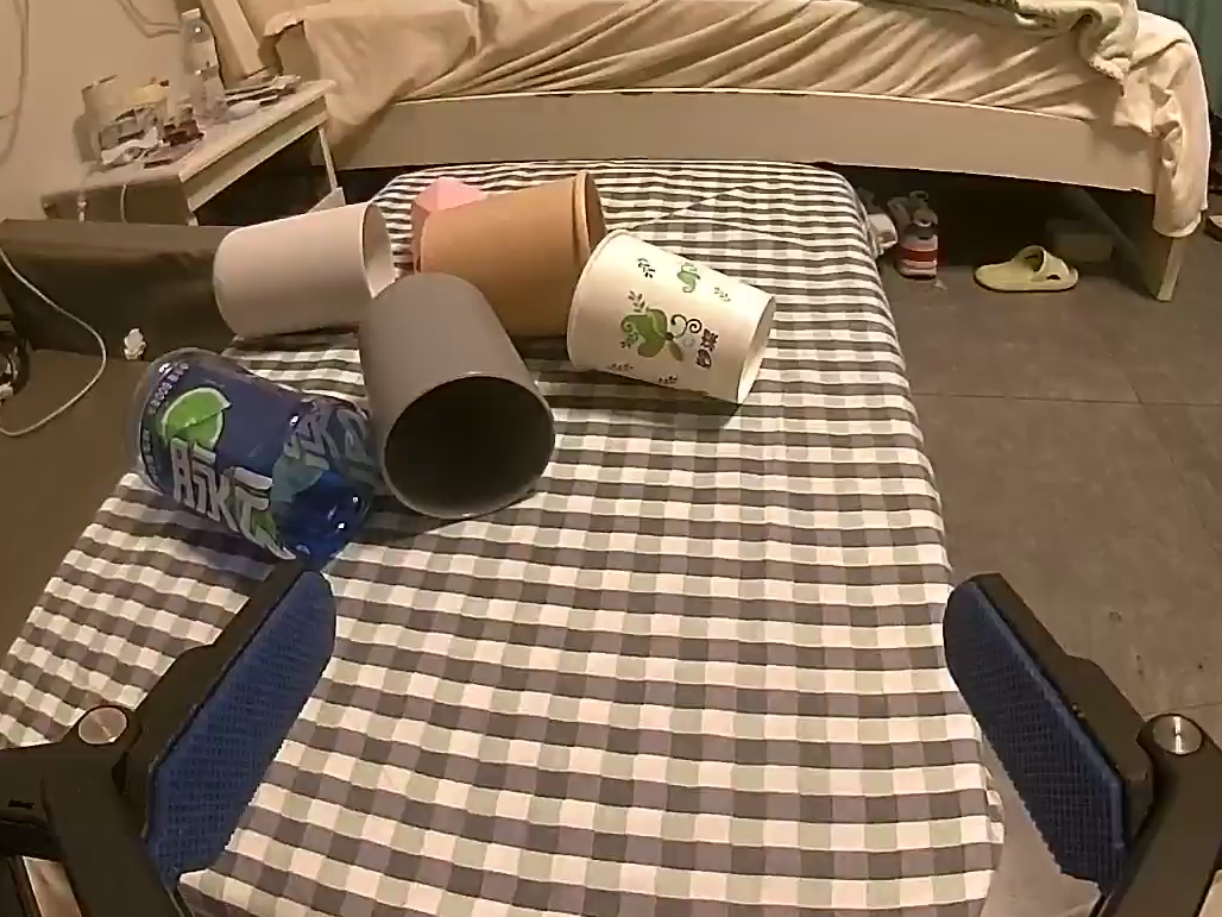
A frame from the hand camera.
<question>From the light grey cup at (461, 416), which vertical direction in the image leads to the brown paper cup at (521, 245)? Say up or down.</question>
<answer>Up.</answer>
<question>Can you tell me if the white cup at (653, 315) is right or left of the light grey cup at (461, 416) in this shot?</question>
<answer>Right.</answer>
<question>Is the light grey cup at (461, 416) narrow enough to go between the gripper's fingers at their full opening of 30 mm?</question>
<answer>No.</answer>
